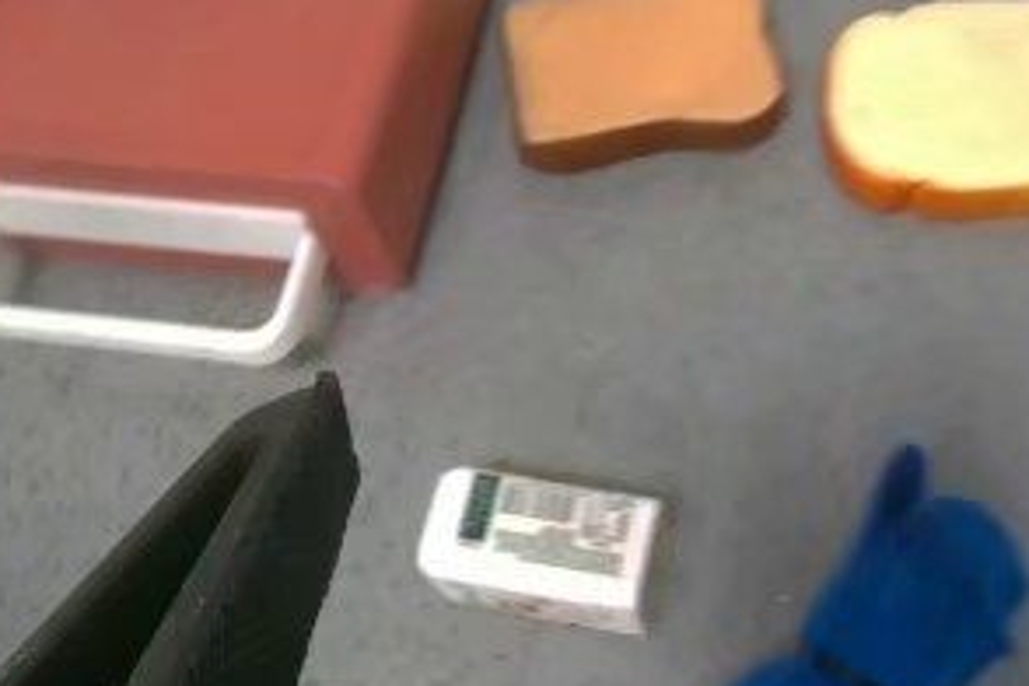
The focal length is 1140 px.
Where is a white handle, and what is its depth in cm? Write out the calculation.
Position in the image: (8, 320)
Opposite edges: (126, 346), (139, 200)
Span in pixels = √((139 - 126)² + (346 - 200)²) = 147 px
Real span ≈ 5.9 cm
Depth = focal length × real span / span in pixels = 1140 × 5.9 / 147 = 45.8 cm
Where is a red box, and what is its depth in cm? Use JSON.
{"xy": [204, 33], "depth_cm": 43.8}
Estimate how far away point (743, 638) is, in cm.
41.9
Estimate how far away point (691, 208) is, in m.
0.49
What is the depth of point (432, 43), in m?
0.47
